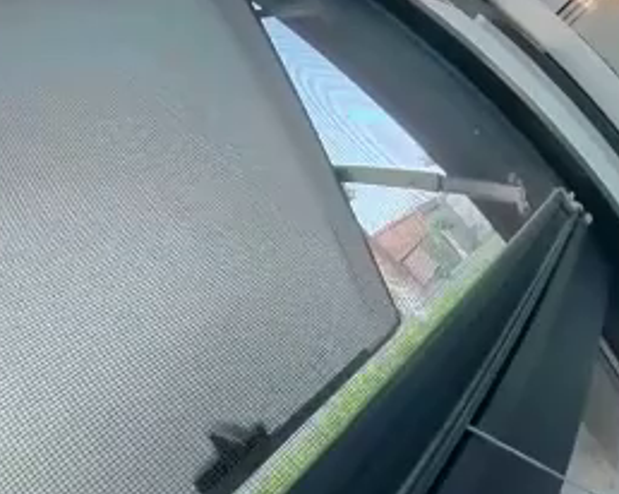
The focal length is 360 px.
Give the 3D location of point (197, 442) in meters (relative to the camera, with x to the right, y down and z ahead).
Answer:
(-0.143, 0.228, 0.390)

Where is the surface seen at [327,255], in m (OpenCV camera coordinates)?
(0.030, 0.013, 0.626)

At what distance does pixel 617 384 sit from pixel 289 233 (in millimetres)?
579

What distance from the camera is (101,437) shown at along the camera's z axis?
0.337 m

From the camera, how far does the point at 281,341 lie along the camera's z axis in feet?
1.693

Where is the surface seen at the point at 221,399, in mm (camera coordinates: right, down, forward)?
(-117, 188, 431)

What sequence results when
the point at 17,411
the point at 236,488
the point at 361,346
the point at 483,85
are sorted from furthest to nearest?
1. the point at 361,346
2. the point at 483,85
3. the point at 236,488
4. the point at 17,411

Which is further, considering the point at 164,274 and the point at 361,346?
the point at 361,346

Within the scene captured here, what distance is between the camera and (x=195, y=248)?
1.624 ft

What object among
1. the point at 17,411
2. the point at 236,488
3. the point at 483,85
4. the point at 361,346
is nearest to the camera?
the point at 17,411

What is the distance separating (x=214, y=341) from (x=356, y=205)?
0.332 m

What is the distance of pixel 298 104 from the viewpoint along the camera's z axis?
63.8 centimetres

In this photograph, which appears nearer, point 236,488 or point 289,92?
point 236,488

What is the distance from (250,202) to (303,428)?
1.133ft

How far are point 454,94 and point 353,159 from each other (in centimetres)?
20.1

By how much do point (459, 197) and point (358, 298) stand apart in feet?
0.784

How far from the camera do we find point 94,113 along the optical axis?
1.538ft

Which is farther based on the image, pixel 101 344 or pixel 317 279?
pixel 317 279

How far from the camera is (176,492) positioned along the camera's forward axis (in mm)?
348

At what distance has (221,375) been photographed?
44.5 centimetres

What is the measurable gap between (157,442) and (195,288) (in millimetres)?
199

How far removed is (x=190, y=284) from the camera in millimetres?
472

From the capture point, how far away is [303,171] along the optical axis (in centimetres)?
65.3
